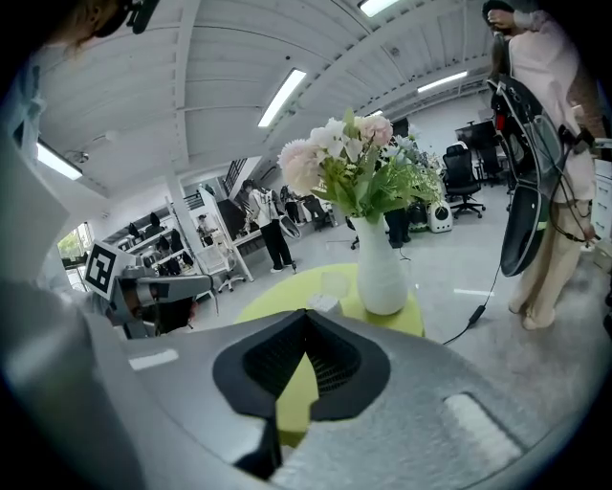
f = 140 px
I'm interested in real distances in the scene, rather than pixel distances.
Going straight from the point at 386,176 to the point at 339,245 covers 240.8 centimeters.
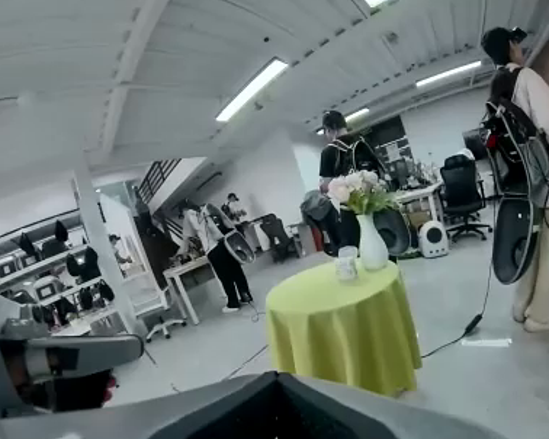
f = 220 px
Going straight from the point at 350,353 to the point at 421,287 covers 158.5 centimeters.
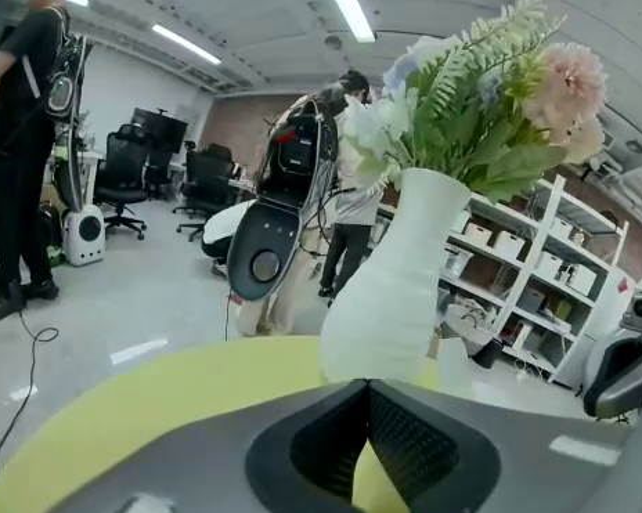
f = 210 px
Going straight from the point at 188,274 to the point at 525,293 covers 302.6 centimeters.
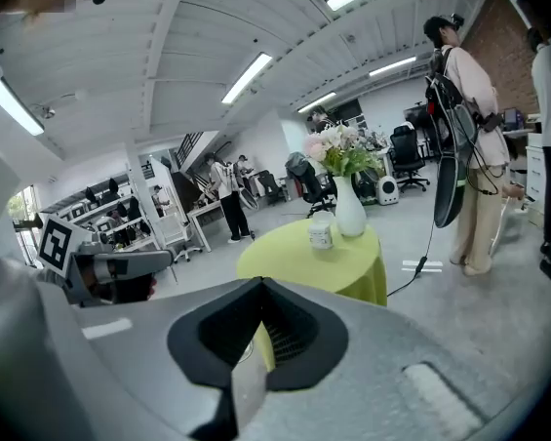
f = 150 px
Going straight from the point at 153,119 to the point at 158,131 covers 32.2 centimeters.
